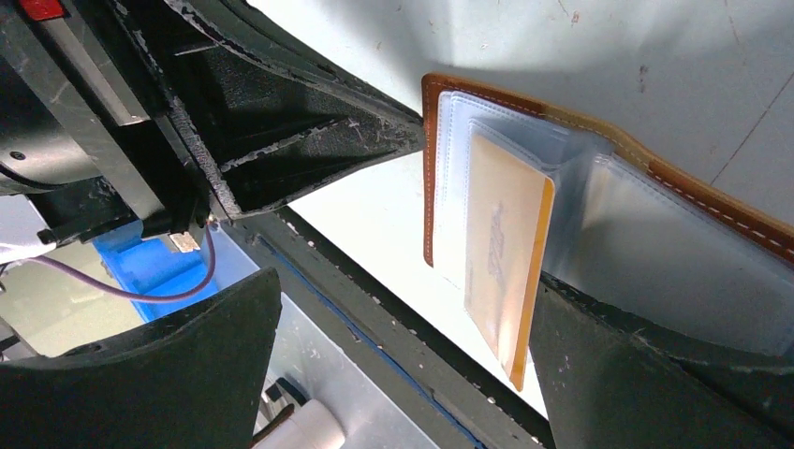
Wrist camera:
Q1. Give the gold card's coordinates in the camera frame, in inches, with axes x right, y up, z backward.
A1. (1.4, 0.4, -5.0)

